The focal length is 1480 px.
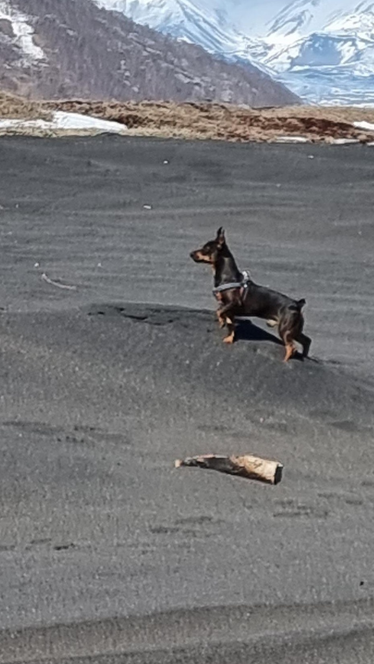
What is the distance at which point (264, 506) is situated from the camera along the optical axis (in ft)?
21.4

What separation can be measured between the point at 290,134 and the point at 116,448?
19.4 metres

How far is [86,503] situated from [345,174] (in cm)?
1450

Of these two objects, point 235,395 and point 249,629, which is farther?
point 235,395

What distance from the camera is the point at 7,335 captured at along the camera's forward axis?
876cm

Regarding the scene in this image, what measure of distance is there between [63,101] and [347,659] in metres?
27.4

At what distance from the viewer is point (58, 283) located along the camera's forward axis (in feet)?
40.4

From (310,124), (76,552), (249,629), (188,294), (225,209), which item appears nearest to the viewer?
(249,629)

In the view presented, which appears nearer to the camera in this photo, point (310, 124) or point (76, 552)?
point (76, 552)

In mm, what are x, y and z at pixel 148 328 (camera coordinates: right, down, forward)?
(-230, -18, 9090)

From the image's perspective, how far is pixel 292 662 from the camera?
178 inches

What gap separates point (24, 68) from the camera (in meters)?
80.8

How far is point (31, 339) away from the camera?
8.73m

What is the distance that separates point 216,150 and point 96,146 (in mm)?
1781

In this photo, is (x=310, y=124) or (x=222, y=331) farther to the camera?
(x=310, y=124)

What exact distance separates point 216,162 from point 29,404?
43.5 feet

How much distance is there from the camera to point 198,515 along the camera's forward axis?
20.4 ft

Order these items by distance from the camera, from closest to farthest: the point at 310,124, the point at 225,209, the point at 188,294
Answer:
the point at 188,294 < the point at 225,209 < the point at 310,124

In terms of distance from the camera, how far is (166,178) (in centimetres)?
1950

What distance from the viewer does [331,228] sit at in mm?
16896

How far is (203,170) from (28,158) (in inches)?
90.2

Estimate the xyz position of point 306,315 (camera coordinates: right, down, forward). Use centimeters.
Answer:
(96, -13, 1195)

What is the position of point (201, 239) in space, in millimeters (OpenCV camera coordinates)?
(151, -952, 15648)
